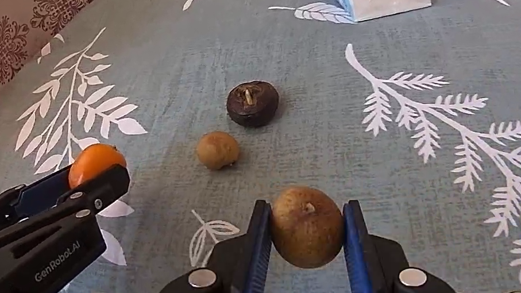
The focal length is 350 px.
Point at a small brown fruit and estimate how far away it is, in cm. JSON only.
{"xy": [307, 234], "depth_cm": 11.1}
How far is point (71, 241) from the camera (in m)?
0.109
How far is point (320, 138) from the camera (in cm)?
24.3
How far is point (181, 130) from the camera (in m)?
0.273
